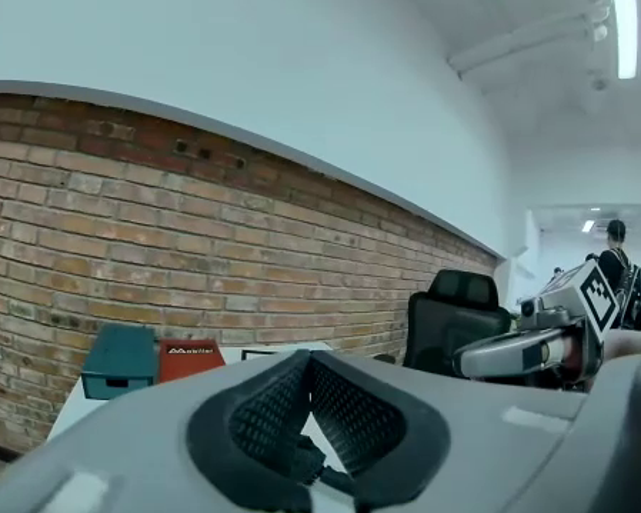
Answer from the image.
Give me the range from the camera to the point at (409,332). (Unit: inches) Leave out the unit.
42.2
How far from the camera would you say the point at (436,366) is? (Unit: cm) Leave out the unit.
94.1
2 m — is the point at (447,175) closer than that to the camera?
yes
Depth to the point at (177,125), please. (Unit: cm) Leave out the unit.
52.1
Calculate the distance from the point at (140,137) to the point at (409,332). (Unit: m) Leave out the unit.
1.390
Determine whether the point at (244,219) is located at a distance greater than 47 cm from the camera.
yes
